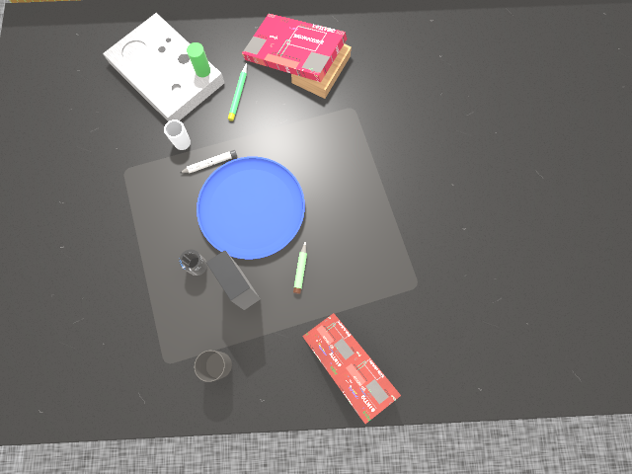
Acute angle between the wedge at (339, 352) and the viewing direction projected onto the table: 37 deg
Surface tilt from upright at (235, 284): 90 deg
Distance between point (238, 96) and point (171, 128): 0.15 metres
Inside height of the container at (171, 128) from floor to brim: 0.05 metres
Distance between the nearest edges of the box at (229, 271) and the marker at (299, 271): 0.06 metres
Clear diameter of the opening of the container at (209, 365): 0.04 metres
